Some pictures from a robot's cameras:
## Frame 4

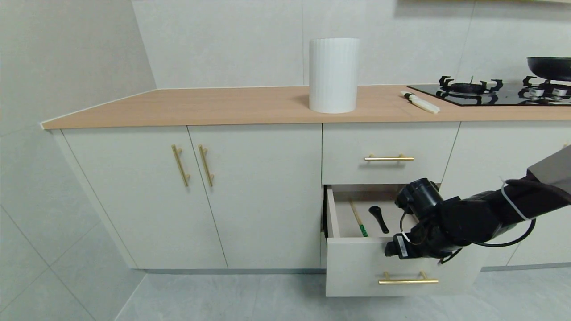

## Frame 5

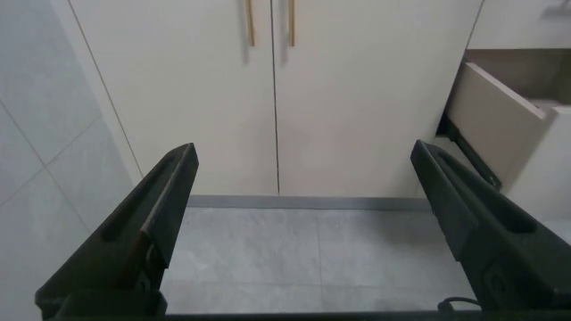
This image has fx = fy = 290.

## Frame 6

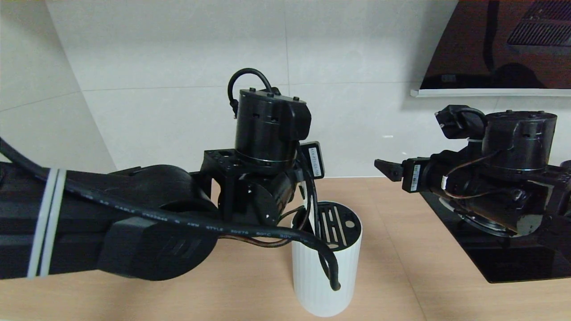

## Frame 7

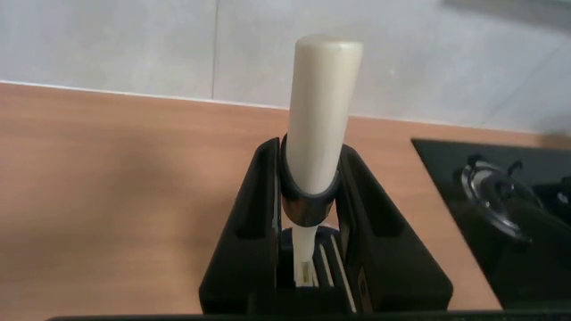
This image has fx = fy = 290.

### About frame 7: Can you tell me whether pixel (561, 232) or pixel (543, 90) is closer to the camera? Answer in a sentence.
Pixel (561, 232) is the nearer one.

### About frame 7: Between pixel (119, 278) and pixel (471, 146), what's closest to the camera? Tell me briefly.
Looks like pixel (119, 278).

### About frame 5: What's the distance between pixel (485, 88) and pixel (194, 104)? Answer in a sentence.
My estimate is 0.647 m.

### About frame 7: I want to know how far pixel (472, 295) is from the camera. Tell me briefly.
0.516 m from the camera.

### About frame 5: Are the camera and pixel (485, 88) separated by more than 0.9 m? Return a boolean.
false

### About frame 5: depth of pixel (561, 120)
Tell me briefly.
0.420 m or so.

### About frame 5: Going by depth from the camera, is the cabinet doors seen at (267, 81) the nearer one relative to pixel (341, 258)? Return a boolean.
true

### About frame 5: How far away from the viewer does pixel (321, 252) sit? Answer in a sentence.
I'd estimate 0.892 m.

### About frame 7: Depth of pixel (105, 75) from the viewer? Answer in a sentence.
It's roughly 0.601 m from the lens.

